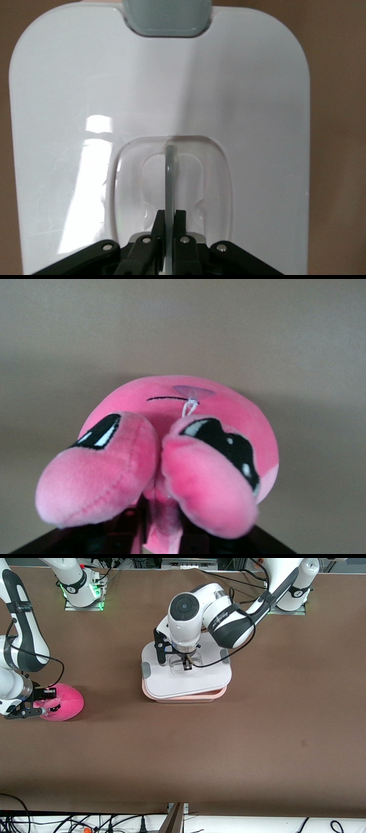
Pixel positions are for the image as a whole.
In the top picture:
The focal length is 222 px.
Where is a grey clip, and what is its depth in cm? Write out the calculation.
Location: (166, 16)
Edge pixels: (124, 19), (210, 19)
Apparent span = 210 - 124 = 86 px
Actual span ≈ 7.0 cm
Distance from the camera = focal length * actual span / apparent span = 222 * 7.0 / 86 = 18.1 cm
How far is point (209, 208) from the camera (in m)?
0.21
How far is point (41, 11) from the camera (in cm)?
30.9
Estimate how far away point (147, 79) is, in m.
0.20
